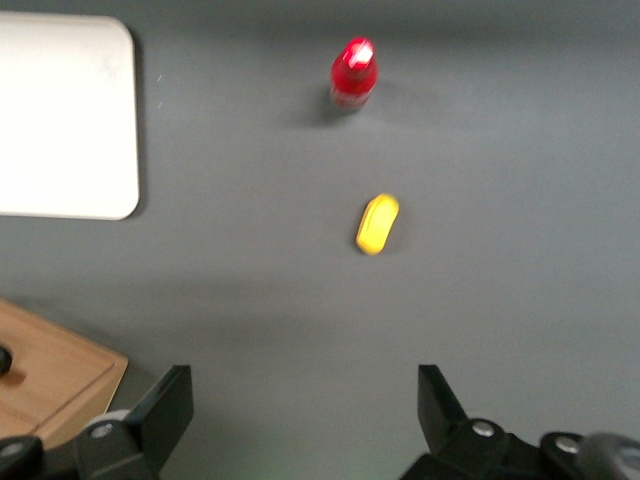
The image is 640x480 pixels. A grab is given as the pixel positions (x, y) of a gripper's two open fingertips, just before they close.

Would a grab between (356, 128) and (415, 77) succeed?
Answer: No

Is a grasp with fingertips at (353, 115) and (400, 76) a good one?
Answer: No

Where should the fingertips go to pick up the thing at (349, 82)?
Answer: [[330, 33], [376, 102]]

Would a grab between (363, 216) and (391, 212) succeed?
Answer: No

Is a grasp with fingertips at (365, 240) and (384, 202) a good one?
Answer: No

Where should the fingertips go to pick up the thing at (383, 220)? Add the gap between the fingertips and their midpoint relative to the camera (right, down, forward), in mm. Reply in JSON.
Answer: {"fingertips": [[355, 213], [393, 229]], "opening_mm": 59, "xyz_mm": [71, -27, 546]}

